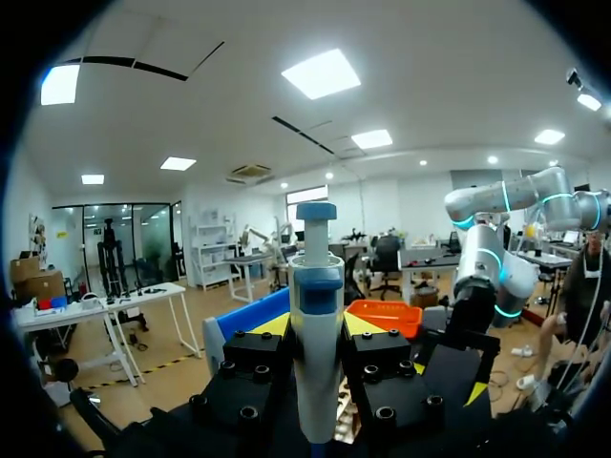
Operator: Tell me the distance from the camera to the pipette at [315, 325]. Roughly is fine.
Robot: Looks like 8 centimeters.
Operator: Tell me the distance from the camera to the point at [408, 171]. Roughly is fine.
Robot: Looks like 468 centimeters.
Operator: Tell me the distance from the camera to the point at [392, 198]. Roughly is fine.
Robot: Looks like 506 centimeters.
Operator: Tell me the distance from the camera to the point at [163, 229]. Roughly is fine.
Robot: Looks like 459 centimeters.
